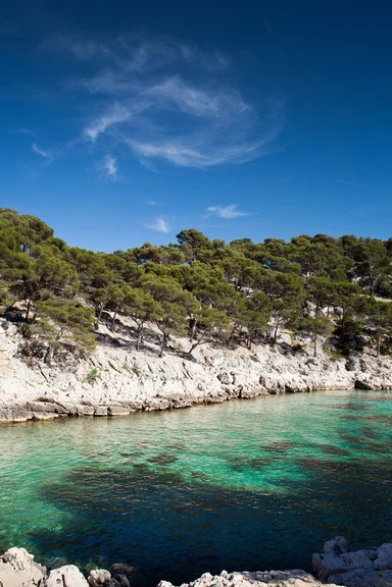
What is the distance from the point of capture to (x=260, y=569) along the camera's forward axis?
9.65 m

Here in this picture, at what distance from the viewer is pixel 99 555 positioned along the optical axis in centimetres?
1021

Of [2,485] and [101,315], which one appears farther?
[101,315]

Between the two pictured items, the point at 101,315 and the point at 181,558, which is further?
the point at 101,315

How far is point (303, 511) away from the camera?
1326 cm

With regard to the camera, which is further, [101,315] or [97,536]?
[101,315]

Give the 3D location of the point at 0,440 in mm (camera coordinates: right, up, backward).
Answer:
(-11802, -8915, -21534)

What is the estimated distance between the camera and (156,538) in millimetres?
11228

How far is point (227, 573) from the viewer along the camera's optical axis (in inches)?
350

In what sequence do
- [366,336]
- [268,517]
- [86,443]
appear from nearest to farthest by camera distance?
1. [268,517]
2. [86,443]
3. [366,336]

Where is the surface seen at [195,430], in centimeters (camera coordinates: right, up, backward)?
(-4, -997, -2588)

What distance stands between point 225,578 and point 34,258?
1602 inches

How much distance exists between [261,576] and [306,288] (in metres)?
72.4

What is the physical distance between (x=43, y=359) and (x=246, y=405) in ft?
69.3

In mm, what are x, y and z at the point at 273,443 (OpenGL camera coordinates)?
(4871, -9533, -22560)

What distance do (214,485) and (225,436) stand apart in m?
8.72

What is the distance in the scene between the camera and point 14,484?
49.5ft

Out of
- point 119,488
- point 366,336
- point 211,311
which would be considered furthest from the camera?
point 366,336

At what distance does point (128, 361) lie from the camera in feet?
126

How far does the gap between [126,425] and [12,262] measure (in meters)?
21.9

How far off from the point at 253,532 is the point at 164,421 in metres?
18.1

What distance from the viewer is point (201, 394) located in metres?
39.4

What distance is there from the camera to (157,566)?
979cm
